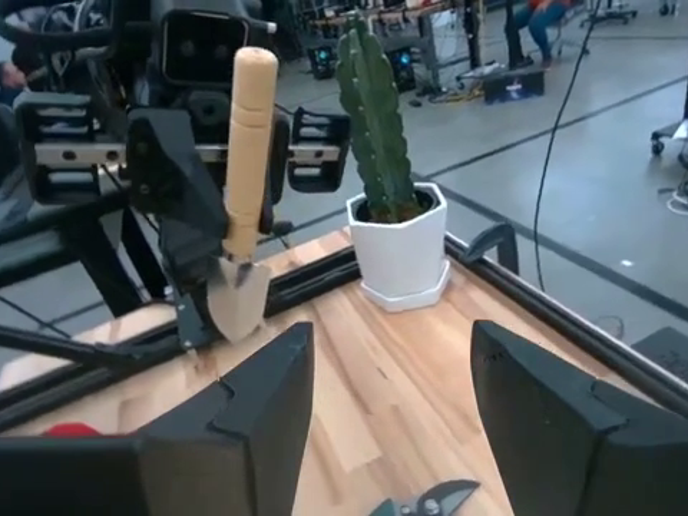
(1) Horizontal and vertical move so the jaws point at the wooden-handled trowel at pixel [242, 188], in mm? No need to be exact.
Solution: left 58; up 14
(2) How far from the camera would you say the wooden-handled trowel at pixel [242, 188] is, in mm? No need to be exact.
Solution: 203
